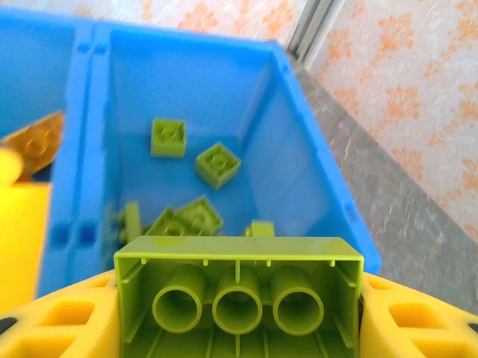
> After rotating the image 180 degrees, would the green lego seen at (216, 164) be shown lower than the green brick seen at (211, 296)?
yes
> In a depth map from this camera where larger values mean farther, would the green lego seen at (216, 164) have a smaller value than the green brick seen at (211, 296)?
no
